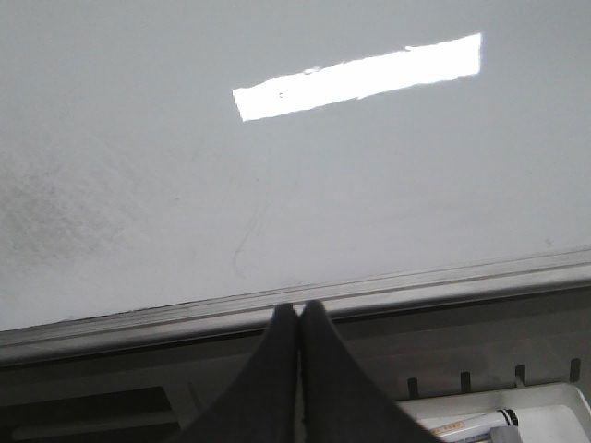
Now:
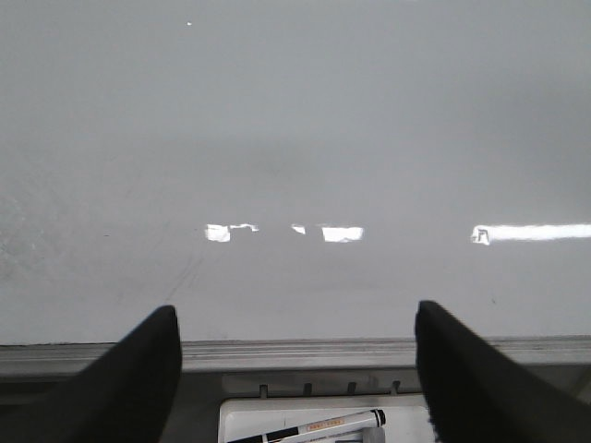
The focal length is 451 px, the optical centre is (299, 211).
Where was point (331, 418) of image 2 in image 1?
[449, 423]
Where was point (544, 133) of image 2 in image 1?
out of view
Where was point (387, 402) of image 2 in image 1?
[515, 400]
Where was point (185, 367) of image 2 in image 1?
[261, 317]
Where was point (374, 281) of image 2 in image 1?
[451, 201]
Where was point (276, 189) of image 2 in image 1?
[330, 128]
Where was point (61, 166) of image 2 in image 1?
[135, 145]
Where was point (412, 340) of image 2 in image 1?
[511, 258]
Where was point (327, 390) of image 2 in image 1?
[437, 389]
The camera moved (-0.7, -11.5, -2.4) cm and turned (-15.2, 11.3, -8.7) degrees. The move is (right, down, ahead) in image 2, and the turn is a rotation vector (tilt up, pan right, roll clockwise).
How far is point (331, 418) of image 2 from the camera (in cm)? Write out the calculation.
In image 1: (449, 423)
Lens distortion: small
Corrected for the turn = (449, 423) rotated by (15.2, -11.3, 8.7) degrees = (326, 297)
Shift in y = 297 - 418 = -121 px
Pixels from centre = 297 - 211 = 86 px
Depth = (focal length * move down - pixels from centre * move ahead) / shift = (451 * (-11.5) - 86 * (-2.4)) / (-121) = (-5186.5 - (-206.4)) / (-121) = -4980.1 / (-121) = 41.2 cm
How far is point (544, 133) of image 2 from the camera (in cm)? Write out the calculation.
In image 1: out of view, so can't triangulate
Estimated depth ≈ 30.5 cm
